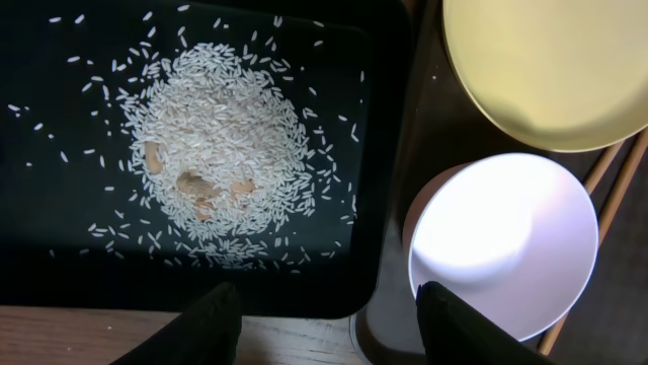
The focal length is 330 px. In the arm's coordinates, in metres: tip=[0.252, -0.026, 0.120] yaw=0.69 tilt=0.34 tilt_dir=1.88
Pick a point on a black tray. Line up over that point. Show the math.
Black tray: at (55, 199)
Where the gripper would land: (300, 206)
Gap right in the image ≈ -0.153 m
Gap up in the image ≈ 0.007 m
Image right, in the arm's axes = (cos(yaw), sin(yaw)) = (cos(0.69), sin(0.69)) = (0.771, 0.637)
Image up, in the arm's axes = (-sin(yaw), cos(yaw)) = (-0.637, 0.771)
Move = gap right × image right + gap up × image up = -0.153 × (0.771, 0.637) + 0.007 × (-0.637, 0.771) = (-0.122, -0.092) m
New position = tip + move = (0.252, -0.026) + (-0.122, -0.092) = (0.130, -0.118) m
Distance to move = √((-0.122)² + (-0.092)²) = 0.153 m
Lined up before moving (within 0.02 m)? 0.153 ≥ 0.02, so no
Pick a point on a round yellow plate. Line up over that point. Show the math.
Round yellow plate: at (550, 55)
Where the gripper would land: (300, 206)
Gap right in the image ≈ 0.171 m
Gap up in the image ≈ 0.103 m
Image right, in the arm's axes = (cos(yaw), sin(yaw)) = (cos(0.69), sin(0.69)) = (0.771, 0.637)
Image up, in the arm's axes = (-sin(yaw), cos(yaw)) = (-0.637, 0.771)
Move = gap right × image right + gap up × image up = 0.171 × (0.771, 0.637) + 0.103 × (-0.637, 0.771) = (0.066, 0.188) m
New position = tip + move = (0.252, -0.026) + (0.066, 0.188) = (0.318, 0.162) m
Distance to move = √(0.066² + 0.188²) = 0.199 m
Lined up before moving (within 0.02 m)? 0.199 ≥ 0.02, so no
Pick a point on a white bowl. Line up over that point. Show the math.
White bowl: at (500, 229)
Where the gripper would land: (300, 206)
Gap right in the image ≈ 0.144 m
Gap up in the image ≈ -0.019 m
Image right, in the arm's axes = (cos(yaw), sin(yaw)) = (cos(0.69), sin(0.69)) = (0.771, 0.637)
Image up, in the arm's axes = (-sin(yaw), cos(yaw)) = (-0.637, 0.771)
Move = gap right × image right + gap up × image up = 0.144 × (0.771, 0.637) + (-0.019) × (-0.637, 0.771) = (0.123, 0.077) m
New position = tip + move = (0.252, -0.026) + (0.123, 0.077) = (0.375, 0.051) m
Distance to move = √(0.123² + 0.077²) = 0.145 m
Lined up before moving (within 0.02 m)? 0.145 ≥ 0.02, so no
